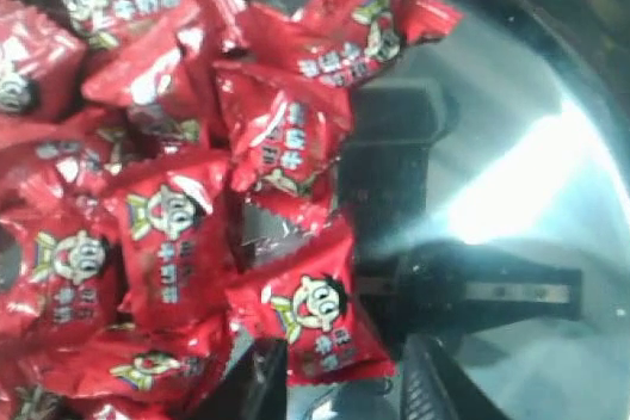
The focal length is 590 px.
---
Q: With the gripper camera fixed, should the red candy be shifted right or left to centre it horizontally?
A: right
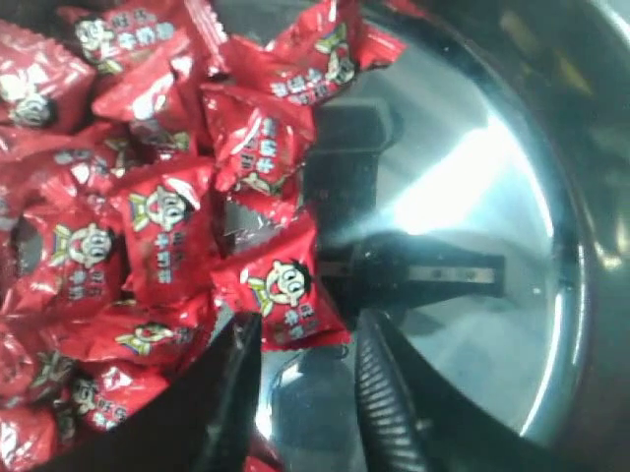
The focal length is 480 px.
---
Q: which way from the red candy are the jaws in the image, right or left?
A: right
